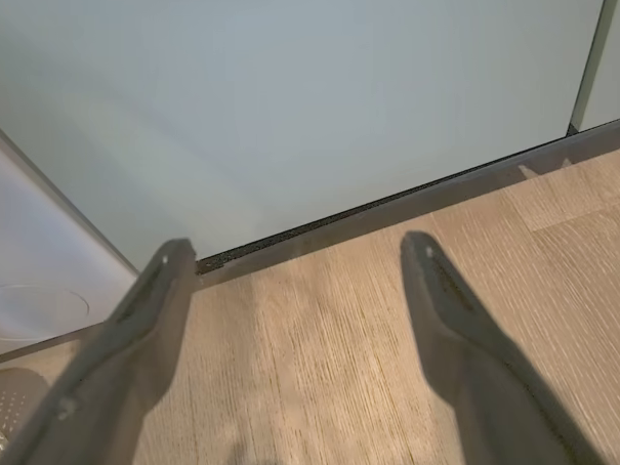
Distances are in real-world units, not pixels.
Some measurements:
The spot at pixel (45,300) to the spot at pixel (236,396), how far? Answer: ~7.8 in
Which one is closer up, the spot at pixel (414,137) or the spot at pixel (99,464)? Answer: The spot at pixel (99,464)
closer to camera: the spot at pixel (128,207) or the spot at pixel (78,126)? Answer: The spot at pixel (78,126)
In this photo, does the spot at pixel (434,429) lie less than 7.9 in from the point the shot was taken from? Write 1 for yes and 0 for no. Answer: 0
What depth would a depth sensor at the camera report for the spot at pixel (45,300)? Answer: ~18.1 in
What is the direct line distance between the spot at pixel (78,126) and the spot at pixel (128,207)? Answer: ~3.5 in
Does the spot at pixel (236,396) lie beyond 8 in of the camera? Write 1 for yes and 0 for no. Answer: 1
